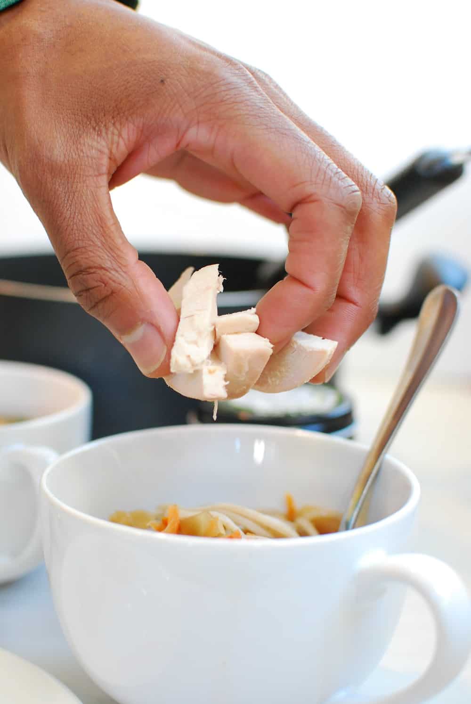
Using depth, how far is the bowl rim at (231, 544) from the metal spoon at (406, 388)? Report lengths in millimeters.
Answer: A straight line from the bowl rim at (231, 544) to the metal spoon at (406, 388) would be 123 mm long.
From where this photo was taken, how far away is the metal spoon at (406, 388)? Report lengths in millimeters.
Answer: Seen from the camera, the metal spoon at (406, 388) lies at a depth of 391 mm.
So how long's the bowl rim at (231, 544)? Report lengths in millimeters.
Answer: The maximum extent of the bowl rim at (231, 544) is roughly 105 mm.
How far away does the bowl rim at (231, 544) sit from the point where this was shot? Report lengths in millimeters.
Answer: The distance from the camera to the bowl rim at (231, 544) comes out to 291 mm.
